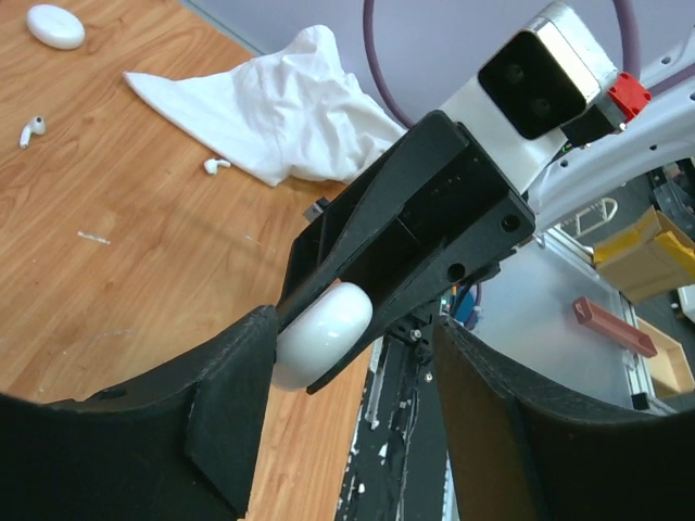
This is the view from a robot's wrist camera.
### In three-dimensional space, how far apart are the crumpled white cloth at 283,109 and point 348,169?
Estimated: 10.7 cm.

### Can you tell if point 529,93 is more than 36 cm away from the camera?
nope

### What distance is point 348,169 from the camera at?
Roughly 53.8 cm from the viewpoint.

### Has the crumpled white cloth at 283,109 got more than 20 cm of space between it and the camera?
yep

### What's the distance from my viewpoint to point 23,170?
That's 36.4 cm.

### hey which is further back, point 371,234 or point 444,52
Point 444,52, by depth.

